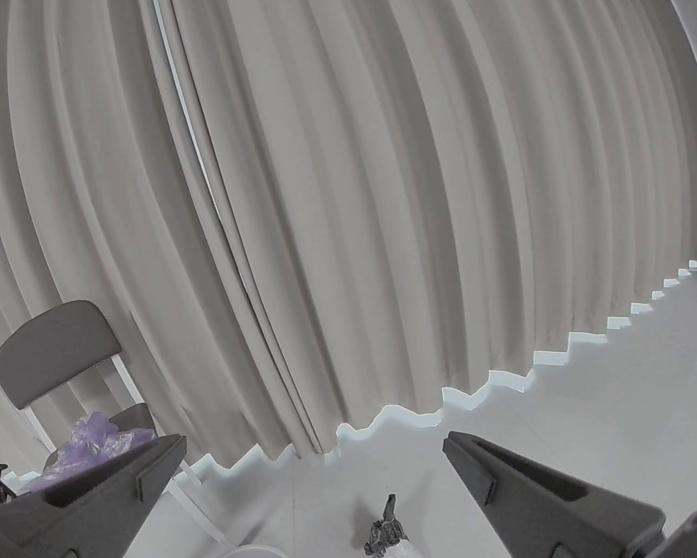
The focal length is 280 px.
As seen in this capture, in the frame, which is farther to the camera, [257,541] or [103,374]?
[103,374]

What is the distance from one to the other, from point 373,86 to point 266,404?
1.008 m

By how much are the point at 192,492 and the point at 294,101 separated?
1.348m

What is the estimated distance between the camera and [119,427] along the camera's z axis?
546 millimetres

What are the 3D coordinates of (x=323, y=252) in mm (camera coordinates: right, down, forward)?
(-69, -74, 769)

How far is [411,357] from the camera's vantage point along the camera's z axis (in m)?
0.864

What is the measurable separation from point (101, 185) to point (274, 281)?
59.8 cm

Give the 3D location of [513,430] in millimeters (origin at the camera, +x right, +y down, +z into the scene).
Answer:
(552, 474, 780)

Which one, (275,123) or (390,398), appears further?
(390,398)

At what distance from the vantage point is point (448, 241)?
0.803m

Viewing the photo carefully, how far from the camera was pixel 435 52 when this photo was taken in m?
0.688

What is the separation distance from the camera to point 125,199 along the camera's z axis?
2.154 ft

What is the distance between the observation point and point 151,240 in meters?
0.692

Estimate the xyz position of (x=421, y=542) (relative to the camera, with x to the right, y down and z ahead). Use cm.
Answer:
(20.7, 64.9, 52.8)

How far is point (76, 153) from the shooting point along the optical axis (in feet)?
1.781

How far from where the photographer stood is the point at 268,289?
2.368 feet

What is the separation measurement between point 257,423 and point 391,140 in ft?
3.071

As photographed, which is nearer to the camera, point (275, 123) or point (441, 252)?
point (275, 123)

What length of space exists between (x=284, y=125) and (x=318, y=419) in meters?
0.872

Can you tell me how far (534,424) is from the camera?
0.770 meters

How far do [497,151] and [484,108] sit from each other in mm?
131
